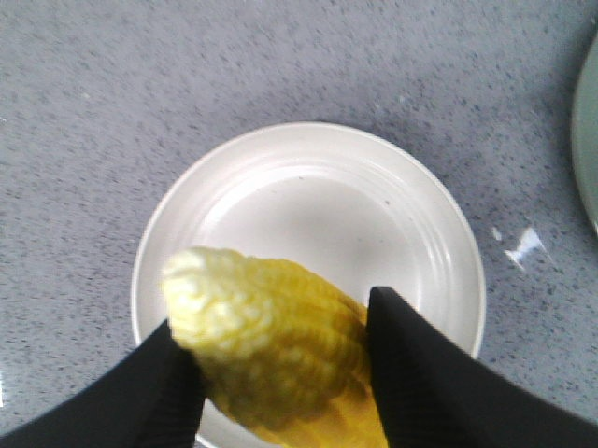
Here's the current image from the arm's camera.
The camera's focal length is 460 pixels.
quick q: pixel (411, 294) under 12 cm from the cam?
No.
Depth of pixel (443, 184) from the viewer? Use centimeters.
28.9
What's the distance to pixel (62, 28) from the camera position? Use centimeters.
32.3
Between pixel (306, 248) and pixel (195, 419), which is further from where the shot was taken?
pixel (306, 248)
